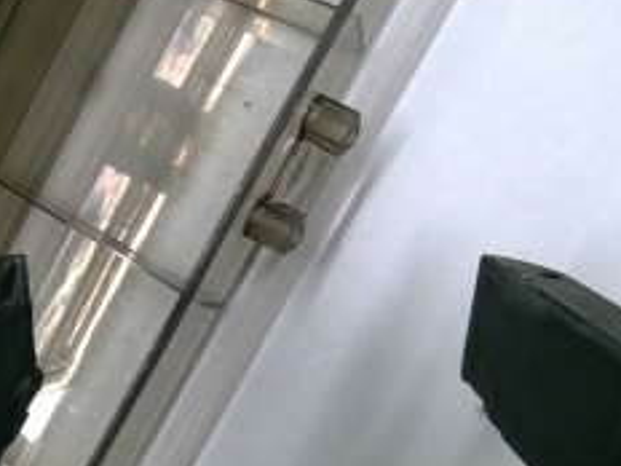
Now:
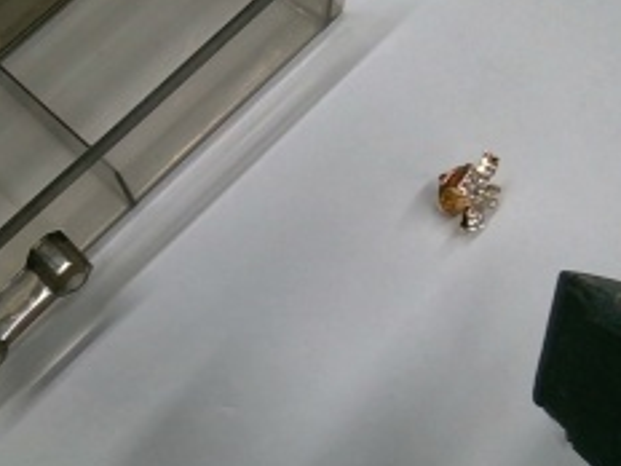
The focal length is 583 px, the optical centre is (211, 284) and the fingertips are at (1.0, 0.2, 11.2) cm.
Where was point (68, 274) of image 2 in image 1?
[347, 131]
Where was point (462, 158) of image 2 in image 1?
out of view
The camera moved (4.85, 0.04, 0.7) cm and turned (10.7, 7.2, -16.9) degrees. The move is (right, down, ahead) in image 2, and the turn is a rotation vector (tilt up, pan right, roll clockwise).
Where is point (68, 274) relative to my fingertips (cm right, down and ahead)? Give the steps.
Match in image 1: (347, 131)
Lens distortion: small
Without the rotation = (347, 131) rotated by (-10.7, -7.2, 16.9) degrees = (291, 277)
Shift in x = 291 - 68 = 223 px
Pixels from centre = 291 - 211 = 80 px
Depth = (focal length * move right - pixels from centre * move ahead) / shift = (583 * 4.85 - 80 * 0.7) / 223 = (2827.55 - 56) / 223 = 2771.55 / 223 = 12.4 cm
Right of the camera = (x - centre x) * depth / focal length = (68 - 211) * 12.4 / 583 = -3.0 cm
Down from the camera = (y - centre y) * depth / focal length = (274 - 284) * 12.4 / 583 = -0.2 cm
Offset = (right, down, depth) - fingertips = (-3.0, -0.2, 12.4) - (1.0, 0.2, 11.2) = (-4.0, -0.4, 1.2) cm
Is that point where the fingertips would close? maybe
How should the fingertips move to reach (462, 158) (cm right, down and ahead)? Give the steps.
Match in image 1: out of view, so can't triangulate
Estimated depth ≈ 13.9 cm
Right of the camera = (x - centre x) * depth / focal length = (462 - 211) * 13.9 / 583 = 6.0 cm
Down from the camera = (y - centre y) * depth / focal length = (158 - 284) * 13.9 / 583 = -3.0 cm
Offset = (right, down, depth) - fingertips = (6.0, -3.0, 13.9) - (1.0, 0.2, 11.2) = (5.0, -3.2, 2.7) cm
Is that point where the fingertips would close? no
